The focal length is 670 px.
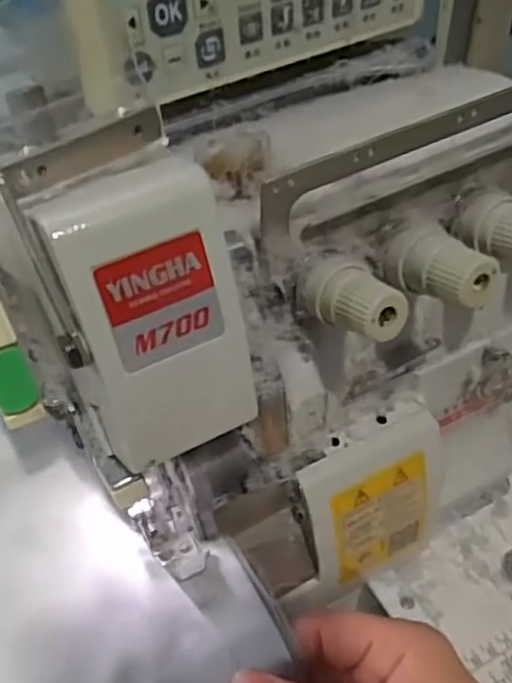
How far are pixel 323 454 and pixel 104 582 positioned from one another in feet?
0.351

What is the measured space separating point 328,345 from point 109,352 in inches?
3.64

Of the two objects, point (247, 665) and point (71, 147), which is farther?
point (247, 665)

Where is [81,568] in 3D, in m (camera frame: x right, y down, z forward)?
(-0.068, 0.088, 0.247)

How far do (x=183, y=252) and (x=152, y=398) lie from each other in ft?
0.145

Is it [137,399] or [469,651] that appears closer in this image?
[137,399]

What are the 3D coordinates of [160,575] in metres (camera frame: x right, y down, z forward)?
(-0.037, 0.090, 0.246)

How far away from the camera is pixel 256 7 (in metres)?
0.270

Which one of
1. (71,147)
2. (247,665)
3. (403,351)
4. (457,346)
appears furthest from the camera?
(457,346)

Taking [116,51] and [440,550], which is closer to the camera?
[116,51]

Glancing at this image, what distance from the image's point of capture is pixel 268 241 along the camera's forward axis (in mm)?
226

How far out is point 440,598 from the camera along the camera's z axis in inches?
13.73

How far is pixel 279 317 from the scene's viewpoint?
0.238 metres

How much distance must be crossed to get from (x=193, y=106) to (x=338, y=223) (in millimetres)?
89

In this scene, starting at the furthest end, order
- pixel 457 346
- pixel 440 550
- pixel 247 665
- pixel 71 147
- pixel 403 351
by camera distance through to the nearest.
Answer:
pixel 440 550
pixel 457 346
pixel 403 351
pixel 247 665
pixel 71 147

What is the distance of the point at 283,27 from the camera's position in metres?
0.280

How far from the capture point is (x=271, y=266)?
229mm

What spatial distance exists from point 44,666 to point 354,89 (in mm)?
264

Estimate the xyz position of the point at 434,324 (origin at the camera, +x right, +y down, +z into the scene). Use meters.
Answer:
(0.073, -0.005, 0.284)

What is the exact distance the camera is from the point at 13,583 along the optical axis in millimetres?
242

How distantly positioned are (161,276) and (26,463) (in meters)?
0.132

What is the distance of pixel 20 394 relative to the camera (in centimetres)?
21.4

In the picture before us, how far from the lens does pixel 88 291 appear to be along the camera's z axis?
0.585ft
